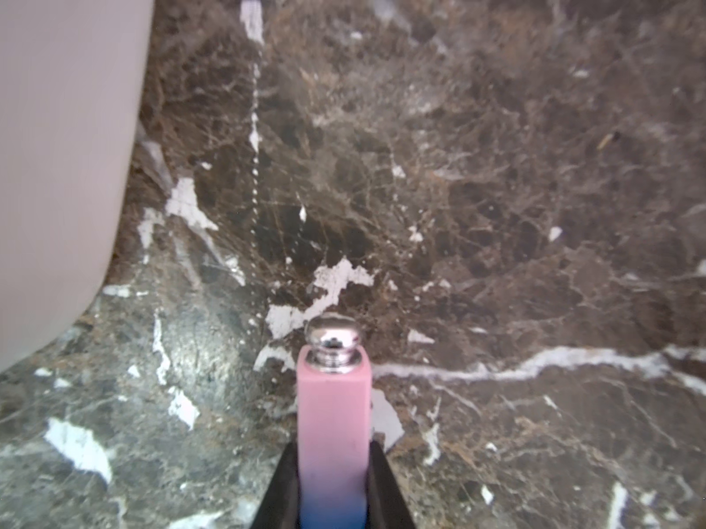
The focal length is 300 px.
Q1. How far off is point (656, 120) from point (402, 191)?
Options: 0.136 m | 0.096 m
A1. 0.096 m

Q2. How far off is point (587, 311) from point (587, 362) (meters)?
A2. 0.019 m

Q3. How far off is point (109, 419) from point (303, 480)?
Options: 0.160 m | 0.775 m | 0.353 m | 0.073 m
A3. 0.073 m

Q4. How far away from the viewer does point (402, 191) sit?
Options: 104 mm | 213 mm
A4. 104 mm

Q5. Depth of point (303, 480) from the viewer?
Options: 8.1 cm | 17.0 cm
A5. 8.1 cm

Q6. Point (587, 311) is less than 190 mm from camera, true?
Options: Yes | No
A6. Yes

